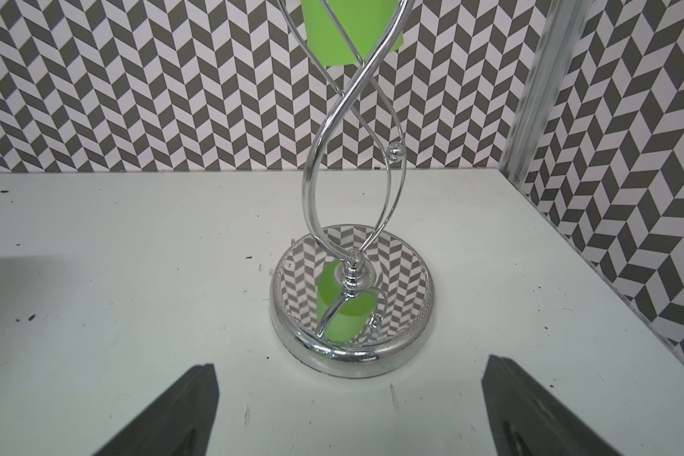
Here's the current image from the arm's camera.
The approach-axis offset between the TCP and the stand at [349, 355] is 3.0 in.
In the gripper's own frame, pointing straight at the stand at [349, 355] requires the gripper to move down.
